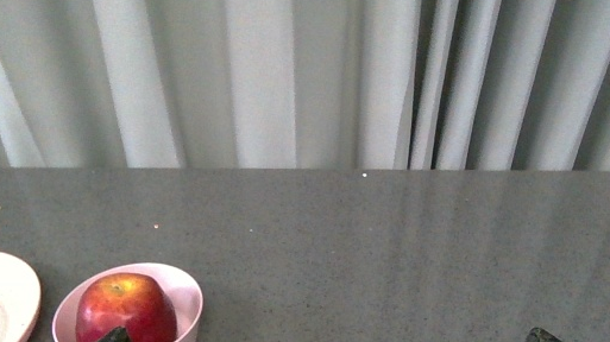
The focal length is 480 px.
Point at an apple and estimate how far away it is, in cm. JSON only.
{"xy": [130, 301], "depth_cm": 36.0}
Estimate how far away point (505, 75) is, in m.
0.619
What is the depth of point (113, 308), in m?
0.354
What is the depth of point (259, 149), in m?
0.701
